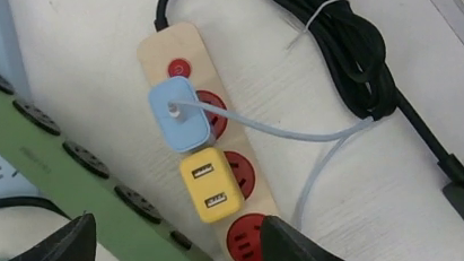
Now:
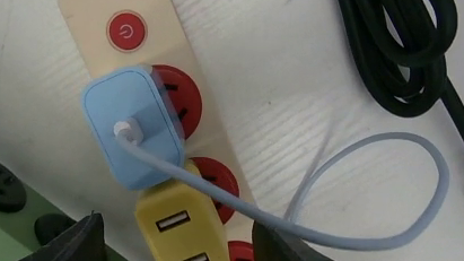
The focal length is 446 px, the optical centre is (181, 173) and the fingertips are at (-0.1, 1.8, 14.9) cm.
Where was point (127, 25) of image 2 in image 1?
[179, 66]
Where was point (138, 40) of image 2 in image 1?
[186, 74]
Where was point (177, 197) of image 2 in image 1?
[206, 155]
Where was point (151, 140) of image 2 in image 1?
[190, 120]
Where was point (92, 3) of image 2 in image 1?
[157, 54]
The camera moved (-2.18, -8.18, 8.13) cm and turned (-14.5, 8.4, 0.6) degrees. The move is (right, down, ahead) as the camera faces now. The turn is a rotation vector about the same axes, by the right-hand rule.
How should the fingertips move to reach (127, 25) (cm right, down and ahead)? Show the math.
Same point in image 1: (179, 66)
Lens distortion: small
Corrected for the turn = (179, 66) rotated by (14.5, -8.4, -0.6) degrees = (107, -66)
Shift in y = -66 - 25 = -91 px
Pixels from centre = -66 - 173 = -239 px
Depth = (focal length × move down - pixels from centre × move ahead) / shift = (446 × (-8.18) - (-239) × 8.13) / (-91) = (-3648.28 - (-1943.07)) / (-91) = -1705.21 / (-91) = 18.7 cm
Right of the camera = (x - centre x) × depth / focal length = (127 - 181) × 18.7 / 446 = -2.3 cm
Down from the camera = (y - centre y) × depth / focal length = (25 - 173) × 18.7 / 446 = -6.2 cm
Offset = (right, down, depth) - fingertips = (-2.3, -6.2, 18.7) - (-0.1, 1.8, 14.9) = (-2.2, -8.0, 3.8) cm
If I closed now, would that point be between the fingertips? no
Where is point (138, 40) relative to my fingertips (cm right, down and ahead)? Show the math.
Same point in image 1: (186, 74)
Lens distortion: small
Corrected for the turn = (186, 74) rotated by (14.5, -8.4, -0.6) degrees = (115, -56)
Shift in y = -56 - 40 = -96 px
Pixels from centre = -56 - 173 = -229 px
Depth = (focal length × move down - pixels from centre × move ahead) / shift = (446 × (-8.18) - (-229) × 8.13) / (-96) = (-3648.28 - (-1861.77)) / (-96) = -1786.51 / (-96) = 18.6 cm
Right of the camera = (x - centre x) × depth / focal length = (138 - 181) × 18.6 / 446 = -1.8 cm
Down from the camera = (y - centre y) × depth / focal length = (40 - 173) × 18.6 / 446 = -5.5 cm
Offset = (right, down, depth) - fingertips = (-1.8, -5.5, 18.6) - (-0.1, 1.8, 14.9) = (-1.7, -7.3, 3.7) cm
If I closed now, would that point be between the fingertips? no
